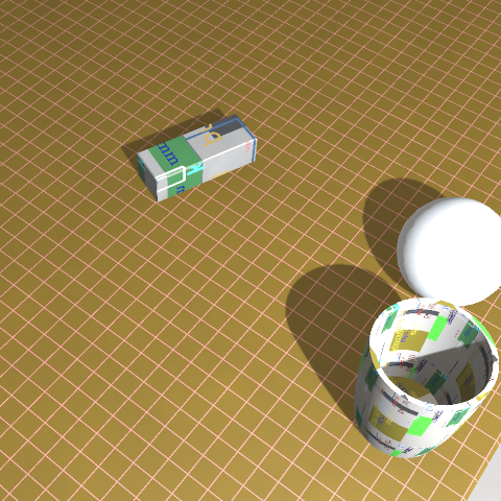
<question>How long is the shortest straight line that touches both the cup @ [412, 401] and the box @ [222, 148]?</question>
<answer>About 18cm</answer>
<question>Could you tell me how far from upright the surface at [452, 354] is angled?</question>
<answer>About 3 degrees</answer>
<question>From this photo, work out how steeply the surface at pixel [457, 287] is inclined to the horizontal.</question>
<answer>About 76 degrees</answer>
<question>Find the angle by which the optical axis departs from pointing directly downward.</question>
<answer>About 36 degrees</answer>
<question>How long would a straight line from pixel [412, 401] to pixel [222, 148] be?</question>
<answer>About 23cm</answer>
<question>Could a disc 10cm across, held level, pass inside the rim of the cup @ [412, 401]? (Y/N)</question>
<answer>N</answer>
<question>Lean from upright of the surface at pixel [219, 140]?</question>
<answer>About 90 degrees</answer>
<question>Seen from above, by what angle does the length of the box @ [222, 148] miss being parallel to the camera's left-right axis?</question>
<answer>About 32 degrees</answer>
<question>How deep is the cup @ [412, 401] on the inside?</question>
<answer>About 7cm</answer>
